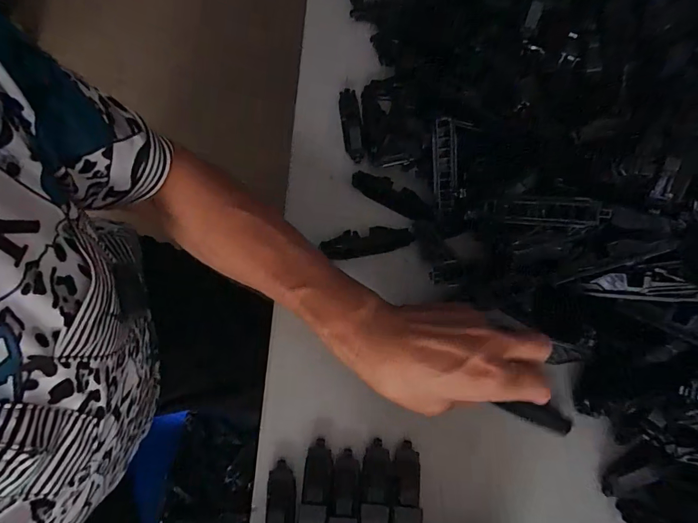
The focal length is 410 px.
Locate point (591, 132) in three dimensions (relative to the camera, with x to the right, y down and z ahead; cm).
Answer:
(16.2, -8.6, 27.2)

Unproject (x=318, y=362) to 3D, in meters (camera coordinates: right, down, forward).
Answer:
(-0.024, 0.077, 0.313)

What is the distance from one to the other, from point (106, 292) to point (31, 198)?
0.191ft

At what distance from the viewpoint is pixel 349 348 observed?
0.841 ft

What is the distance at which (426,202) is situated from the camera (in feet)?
1.15

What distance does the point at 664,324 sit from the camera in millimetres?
269

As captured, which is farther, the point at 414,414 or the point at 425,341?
the point at 414,414

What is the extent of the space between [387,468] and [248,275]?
0.17 m

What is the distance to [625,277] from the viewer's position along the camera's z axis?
281 millimetres

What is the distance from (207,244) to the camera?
29.7 cm

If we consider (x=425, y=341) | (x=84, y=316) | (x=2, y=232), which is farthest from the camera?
(x=425, y=341)

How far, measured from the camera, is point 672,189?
25.0cm

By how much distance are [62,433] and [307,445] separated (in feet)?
0.49

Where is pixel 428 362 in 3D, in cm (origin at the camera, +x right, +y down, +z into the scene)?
(4.8, 6.0, 24.3)

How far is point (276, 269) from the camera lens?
10.90 inches

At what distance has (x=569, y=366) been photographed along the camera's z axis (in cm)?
30.3

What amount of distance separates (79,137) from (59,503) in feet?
0.66

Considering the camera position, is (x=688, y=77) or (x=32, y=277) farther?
(x=688, y=77)

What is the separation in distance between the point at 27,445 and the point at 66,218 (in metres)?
0.11

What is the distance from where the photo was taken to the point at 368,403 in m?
0.30

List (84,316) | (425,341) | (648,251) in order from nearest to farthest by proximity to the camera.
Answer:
1. (84,316)
2. (425,341)
3. (648,251)

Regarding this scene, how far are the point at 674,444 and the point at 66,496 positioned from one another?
1.202 feet

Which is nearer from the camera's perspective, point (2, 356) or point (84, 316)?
point (2, 356)
